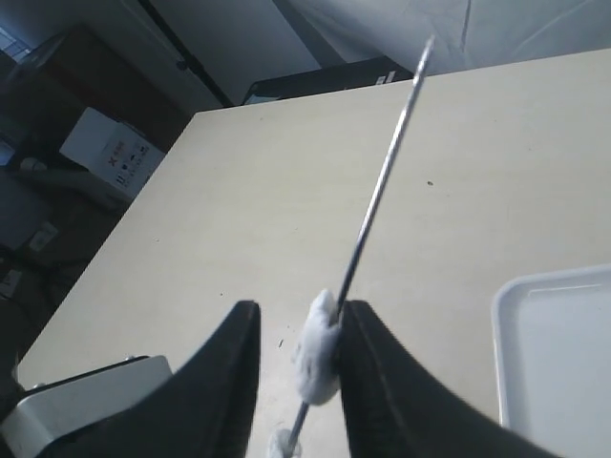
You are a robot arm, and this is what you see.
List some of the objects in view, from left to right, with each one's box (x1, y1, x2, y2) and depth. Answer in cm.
1. white cardboard box: [60, 108, 164, 202], 169.2 cm
2. white plastic tray: [493, 265, 611, 458], 36.7 cm

